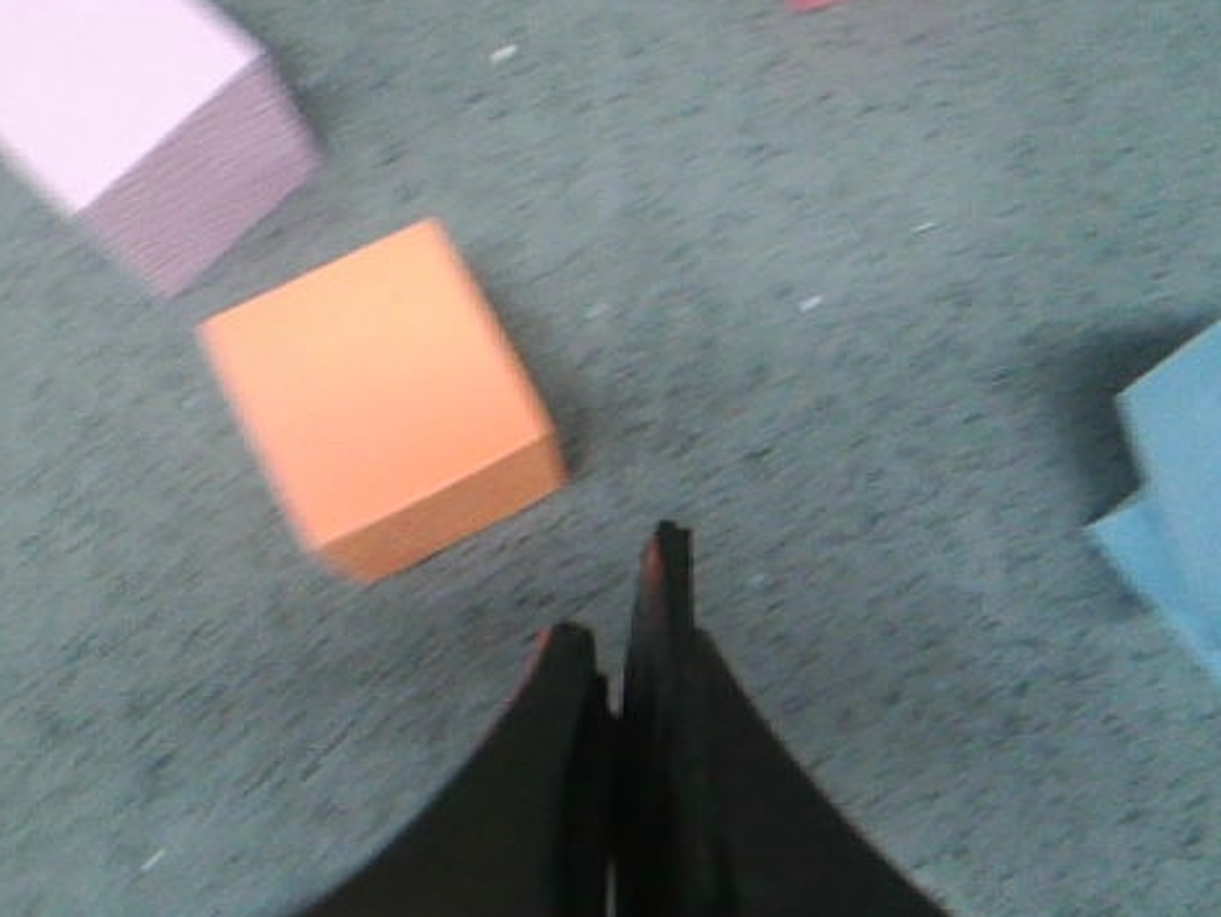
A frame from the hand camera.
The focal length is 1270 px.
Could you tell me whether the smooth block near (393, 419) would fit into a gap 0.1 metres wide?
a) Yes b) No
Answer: a
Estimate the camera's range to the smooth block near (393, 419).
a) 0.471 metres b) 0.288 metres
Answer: b
